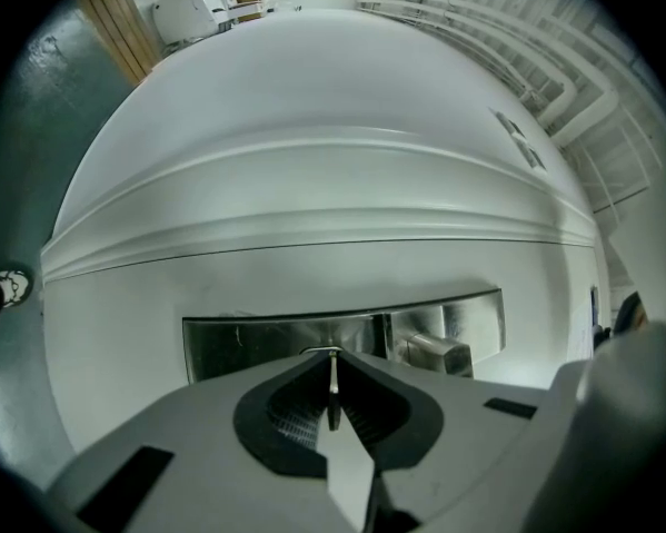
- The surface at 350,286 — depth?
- 13.3 centimeters
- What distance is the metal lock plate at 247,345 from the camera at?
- 10.9 centimeters
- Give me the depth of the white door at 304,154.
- 13.4 centimeters
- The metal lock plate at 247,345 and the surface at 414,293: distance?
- 14.1 centimeters
